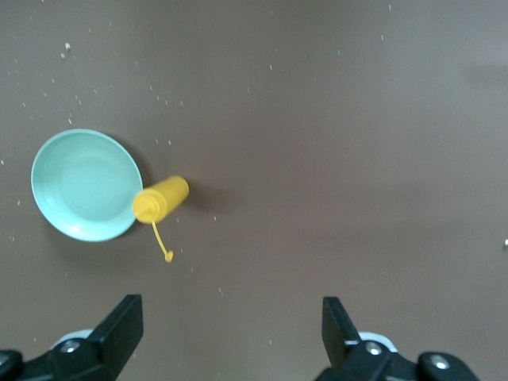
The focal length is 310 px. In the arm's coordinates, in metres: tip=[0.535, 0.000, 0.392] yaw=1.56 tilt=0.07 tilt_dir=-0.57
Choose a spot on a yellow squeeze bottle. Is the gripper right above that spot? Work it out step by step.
Yellow squeeze bottle: at (157, 200)
Spot straight below the gripper: (256, 187)
Error right in the picture ~ -0.130 m
Error up in the picture ~ 0.005 m (measured in the arm's xy plane; from this camera angle, the point appears below the landing spot)
Picture right, in the arm's axes = (cos(yaw), sin(yaw)) = (cos(1.56), sin(1.56)) = (0.011, 1.000)
Picture up, in the arm's axes = (-sin(yaw), cos(yaw)) = (-1.000, 0.011)
Move = error right * picture right + error up * picture up = -0.130 * (0.011, 1.000) + 0.005 * (-1.000, 0.011) = (-0.006, -0.130) m
Target = tip + move = (0.535, 0.000) + (-0.006, -0.130) = (0.529, -0.130) m
Length of the move = sqrt((-0.006)**2 + (-0.130)**2) = 0.130 m
Lined up (within 0.02 m)? 0.130 >= 0.02, so no
